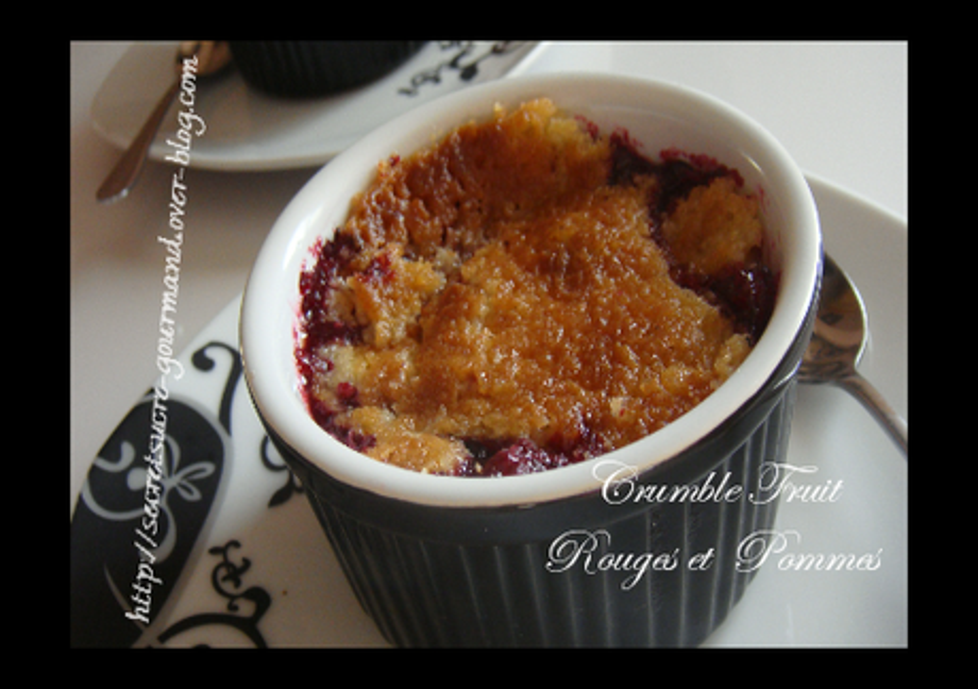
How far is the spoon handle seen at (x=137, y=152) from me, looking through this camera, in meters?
Approx. 0.30 m
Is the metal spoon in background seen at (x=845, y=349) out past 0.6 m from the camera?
No
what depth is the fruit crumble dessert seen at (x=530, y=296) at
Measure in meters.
Approx. 0.22 m
